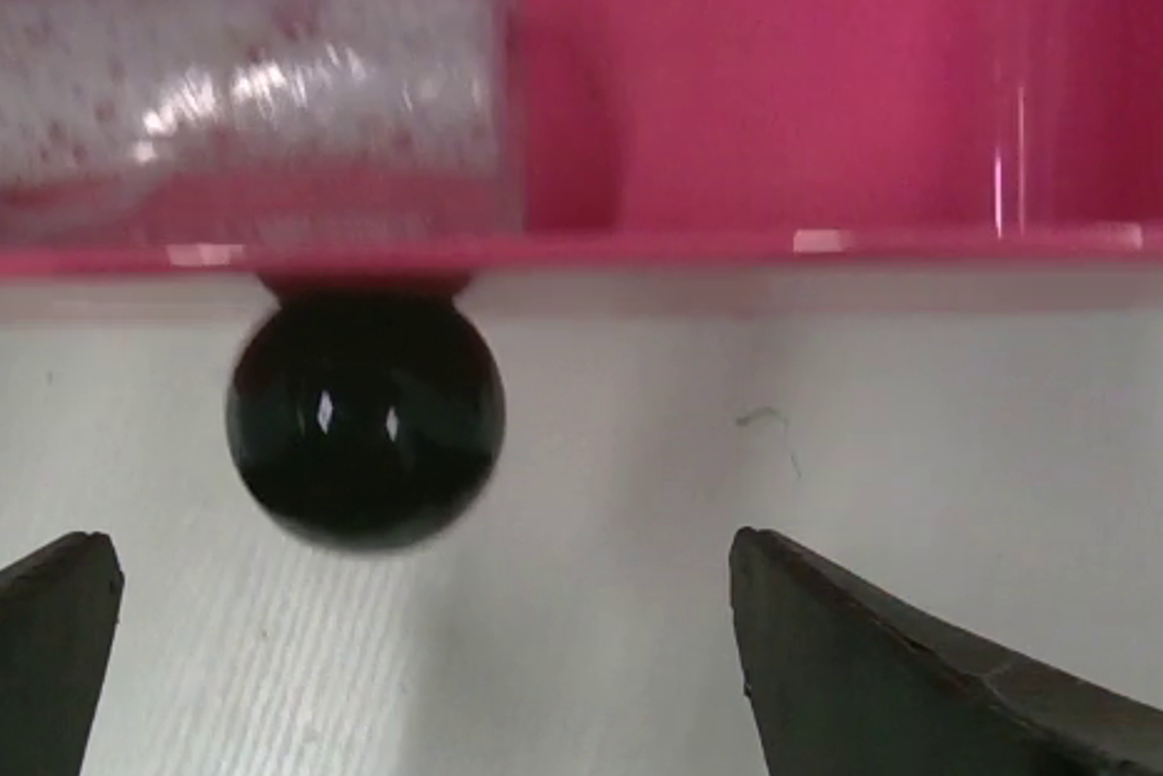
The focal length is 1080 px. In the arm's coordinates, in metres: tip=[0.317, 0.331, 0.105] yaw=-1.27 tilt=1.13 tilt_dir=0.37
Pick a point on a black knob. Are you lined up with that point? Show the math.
Black knob: pixel (368, 395)
Spot straight below the gripper: (414, 551)
Offset right in the image: about 0.003 m
Offset up in the image: about 0.011 m
Image right, in the arm's axes = (cos(yaw), sin(yaw)) = (cos(-1.27), sin(-1.27)) = (0.296, -0.955)
Image up, in the arm's axes = (-sin(yaw), cos(yaw)) = (0.955, 0.296)
Move = offset right * image right + offset up * image up = 0.003 * (0.296, -0.955) + 0.011 * (0.955, 0.296) = (0.011, 0.000) m
Target = tip + move = (0.317, 0.331) + (0.011, 0.000) = (0.328, 0.331) m
Length of the move = sqrt(0.011^2 + 0.000^2) = 0.011 m
Lined up (within 0.02 m)? 0.011 < 0.02, so yes
